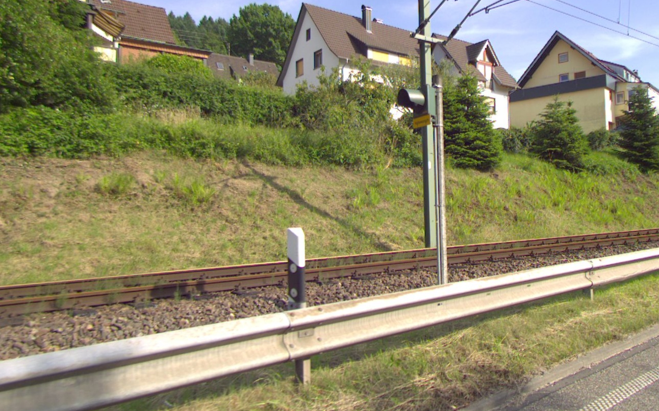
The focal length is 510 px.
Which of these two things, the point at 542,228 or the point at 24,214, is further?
the point at 542,228

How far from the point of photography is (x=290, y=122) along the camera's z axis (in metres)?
19.3

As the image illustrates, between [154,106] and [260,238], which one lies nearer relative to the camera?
[260,238]

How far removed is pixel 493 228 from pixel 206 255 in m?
10.7

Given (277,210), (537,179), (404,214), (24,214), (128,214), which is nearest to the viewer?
(24,214)

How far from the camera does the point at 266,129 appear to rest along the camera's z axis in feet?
62.3

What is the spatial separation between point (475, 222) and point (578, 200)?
838cm

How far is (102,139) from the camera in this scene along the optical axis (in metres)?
14.8

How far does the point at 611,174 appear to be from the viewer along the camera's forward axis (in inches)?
1127

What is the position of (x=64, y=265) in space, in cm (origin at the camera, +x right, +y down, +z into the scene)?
(-534, 116, 1063)

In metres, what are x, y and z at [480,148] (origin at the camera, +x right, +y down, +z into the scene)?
(6.91, -2.51, 22.63)

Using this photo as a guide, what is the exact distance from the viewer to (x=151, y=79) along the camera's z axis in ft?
58.7

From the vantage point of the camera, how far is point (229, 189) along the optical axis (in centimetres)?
1515

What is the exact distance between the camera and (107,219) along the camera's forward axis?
1243 centimetres

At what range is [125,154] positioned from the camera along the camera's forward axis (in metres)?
14.9

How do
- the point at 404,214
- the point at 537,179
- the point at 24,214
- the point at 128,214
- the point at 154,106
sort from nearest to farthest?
the point at 24,214
the point at 128,214
the point at 404,214
the point at 154,106
the point at 537,179

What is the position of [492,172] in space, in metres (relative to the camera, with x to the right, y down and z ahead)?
(7.52, -1.46, 22.81)

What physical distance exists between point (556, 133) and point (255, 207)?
1995 centimetres

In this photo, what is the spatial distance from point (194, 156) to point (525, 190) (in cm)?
1449

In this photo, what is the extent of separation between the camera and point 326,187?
1730cm

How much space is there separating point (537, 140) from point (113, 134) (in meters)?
24.8

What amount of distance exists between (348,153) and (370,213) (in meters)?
3.51

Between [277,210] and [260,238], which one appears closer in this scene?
[260,238]
